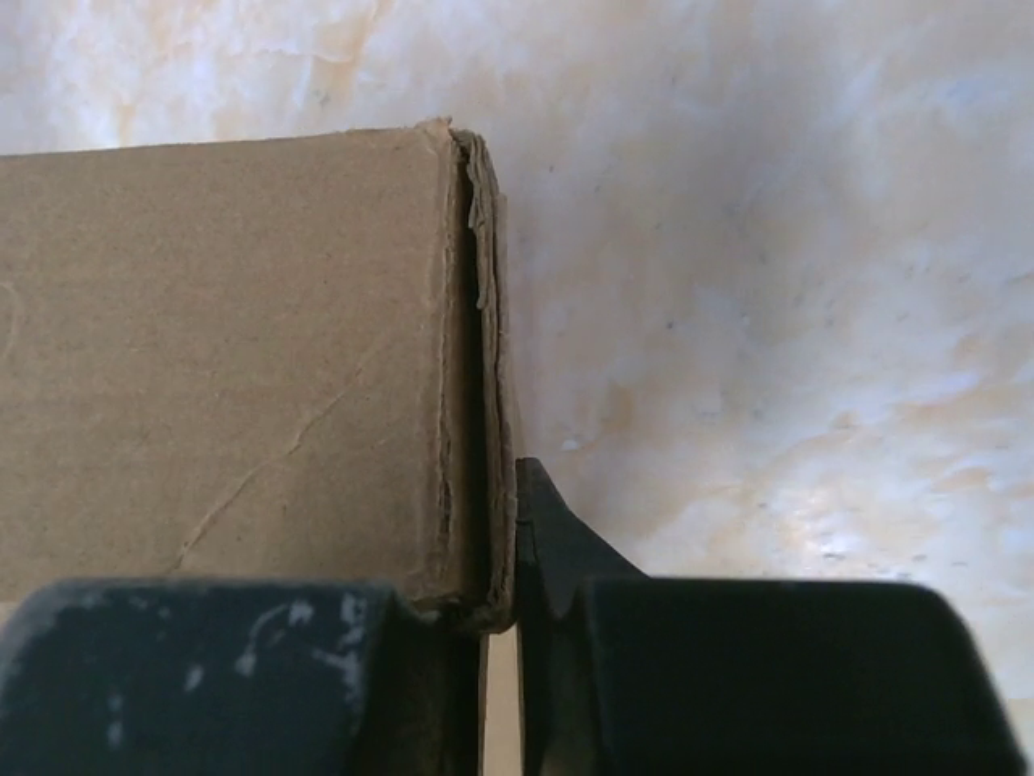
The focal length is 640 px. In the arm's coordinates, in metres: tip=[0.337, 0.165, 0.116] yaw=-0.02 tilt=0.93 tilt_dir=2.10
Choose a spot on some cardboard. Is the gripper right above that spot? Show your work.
Cardboard: pixel (256, 383)
Spot straight below the gripper: (660, 423)
Gap right in the picture ≈ -0.002 m
Gap up in the picture ≈ 0.027 m
Picture right, in the arm's axes = (cos(yaw), sin(yaw)) = (cos(-0.02), sin(-0.02)) = (1.000, -0.020)
Picture up, in the arm's axes = (-sin(yaw), cos(yaw)) = (0.020, 1.000)
Move = gap right × picture right + gap up × picture up = -0.002 × (1.000, -0.020) + 0.027 × (0.020, 1.000) = (-0.001, 0.027) m
Target = tip + move = (0.337, 0.165) + (-0.001, 0.027) = (0.336, 0.192) m
Distance to move = √((-0.001)² + 0.027²) = 0.027 m
Lined up (within 0.02 m)? 0.027 ≥ 0.02, so no
